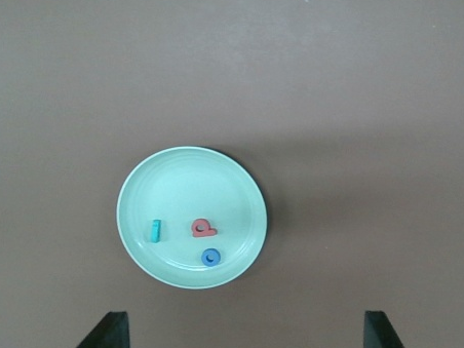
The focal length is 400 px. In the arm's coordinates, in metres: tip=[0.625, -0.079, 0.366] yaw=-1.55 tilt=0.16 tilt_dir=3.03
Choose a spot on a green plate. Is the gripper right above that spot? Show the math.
Green plate: at (184, 185)
Spot straight below the gripper: (271, 147)
Offset right in the image ≈ -0.118 m
Offset up in the image ≈ -0.049 m
Image right, in the arm's axes = (cos(yaw), sin(yaw)) = (cos(-1.55), sin(-1.55)) = (0.021, -1.000)
Image up, in the arm's axes = (-sin(yaw), cos(yaw)) = (1.000, 0.021)
Move = offset right × image right + offset up × image up = -0.118 × (0.021, -1.000) + (-0.049) × (1.000, 0.021) = (-0.051, 0.117) m
Goal = tip + move = (0.625, -0.079) + (-0.051, 0.117) = (0.574, 0.038) m
Distance to move = √((-0.051)² + 0.117²) = 0.128 m
Lined up (within 0.02 m)? 0.128 ≥ 0.02, so no
